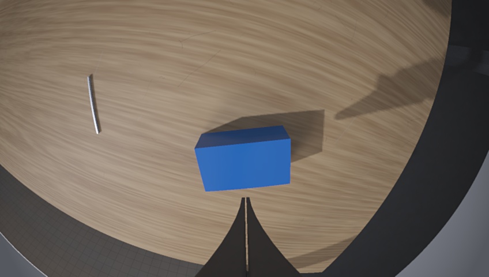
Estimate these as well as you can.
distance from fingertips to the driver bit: 21.0 cm
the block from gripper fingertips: 4.5 cm
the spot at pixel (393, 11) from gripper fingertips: 26.5 cm
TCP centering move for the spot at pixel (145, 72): Left 10.4 cm / up 9.0 cm
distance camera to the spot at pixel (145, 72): 17.4 cm
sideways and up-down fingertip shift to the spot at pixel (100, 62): Left 16.6 cm / up 11.1 cm
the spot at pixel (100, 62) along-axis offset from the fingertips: 8.1 cm
